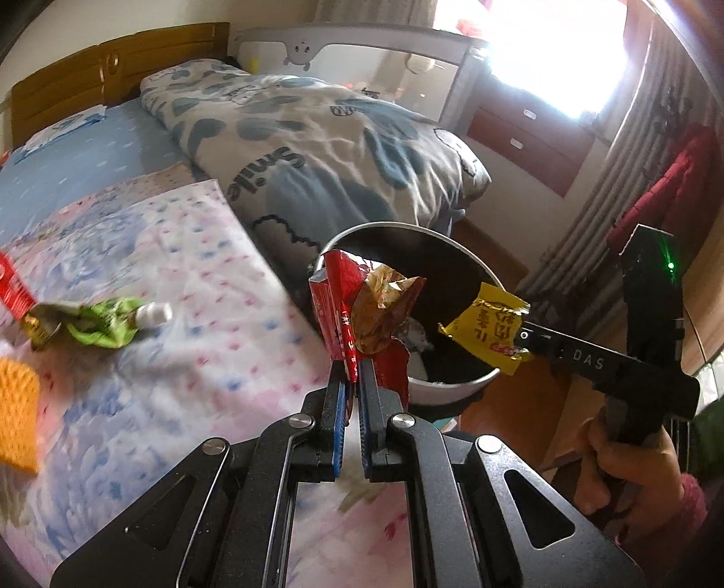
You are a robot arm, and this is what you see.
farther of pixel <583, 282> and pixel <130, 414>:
pixel <583, 282>
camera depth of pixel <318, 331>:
219 mm
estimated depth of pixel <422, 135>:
516 mm
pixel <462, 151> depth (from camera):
537 mm
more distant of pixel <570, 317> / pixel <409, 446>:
pixel <570, 317>
